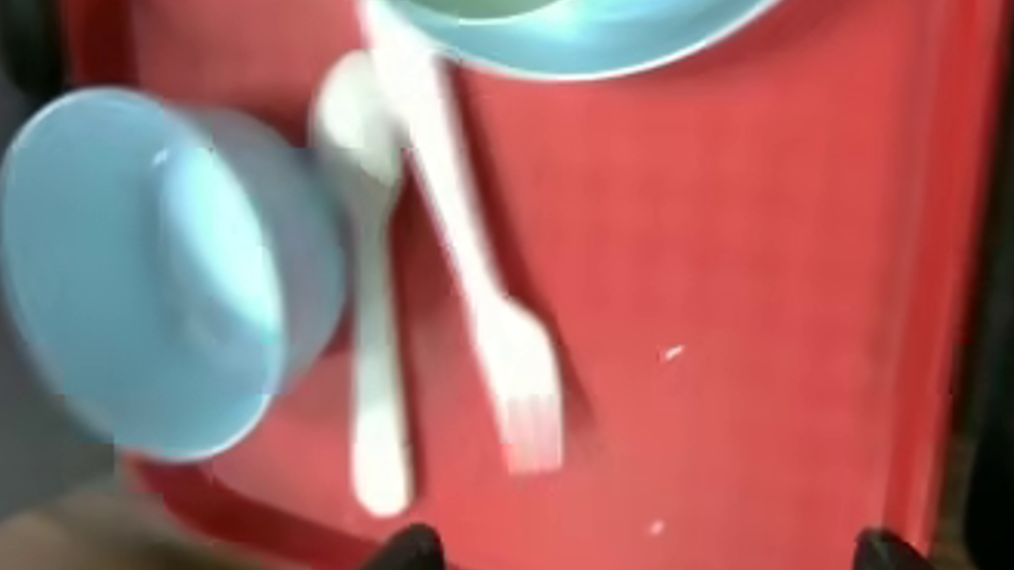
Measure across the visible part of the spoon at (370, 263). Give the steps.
Physical size ~ 15.3 cm
Opposite edges: (344, 58), (402, 510)
Size in the image = sqrt((402 - 344)**2 + (510 - 58)**2) = 456 px
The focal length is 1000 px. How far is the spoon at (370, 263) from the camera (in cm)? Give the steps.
Distance = focal length * physical size / size in the image = 1000 * 15.3 / 456 = 33.6 cm
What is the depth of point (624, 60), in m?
0.26
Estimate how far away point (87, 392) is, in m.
0.33
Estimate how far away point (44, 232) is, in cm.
33.3
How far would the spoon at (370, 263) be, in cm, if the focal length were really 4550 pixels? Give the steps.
Distance = focal length * physical size / size in the image = 4550 * 15.3 / 456 = 152.7 cm
